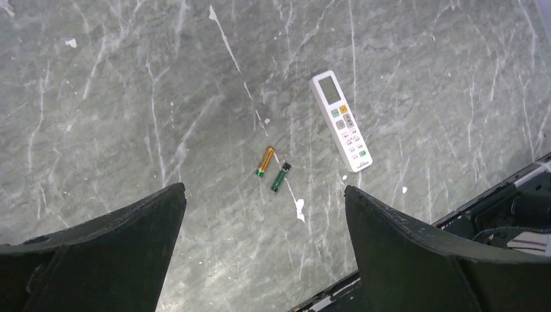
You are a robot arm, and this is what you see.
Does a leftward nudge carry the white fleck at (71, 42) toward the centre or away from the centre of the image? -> Away from the centre
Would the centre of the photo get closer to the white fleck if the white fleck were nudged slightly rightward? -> Yes
